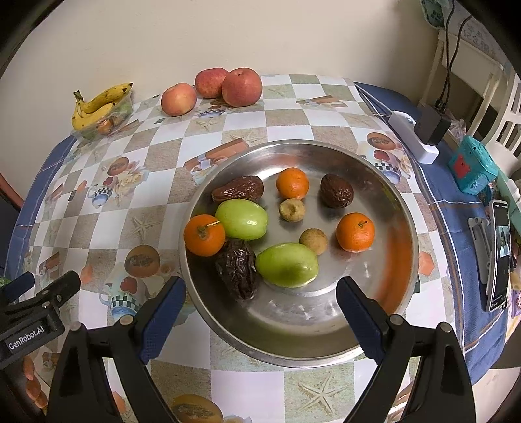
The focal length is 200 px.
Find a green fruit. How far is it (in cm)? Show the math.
Pixel: (288, 265)
Edge pixels: (255, 265), (318, 265)
Size in pixels = 318 - 255 = 63 px
Actual size: about 5.3 cm
Depth = focal length * actual size / size in pixels = 200 * 5.3 / 63 = 16.8 cm
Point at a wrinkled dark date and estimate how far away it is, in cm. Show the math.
Pixel: (236, 259)
Edge pixels: (232, 238), (239, 298)
Size in pixels = sqrt((239 - 232)^2 + (298 - 238)^2) = 60 px
Actual size: about 5.2 cm
Depth = focal length * actual size / size in pixels = 200 * 5.2 / 60 = 17.3 cm
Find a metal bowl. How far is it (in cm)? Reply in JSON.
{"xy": [286, 326], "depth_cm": 16.0}
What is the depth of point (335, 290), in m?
0.173
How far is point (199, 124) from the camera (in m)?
0.297
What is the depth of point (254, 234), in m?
0.182
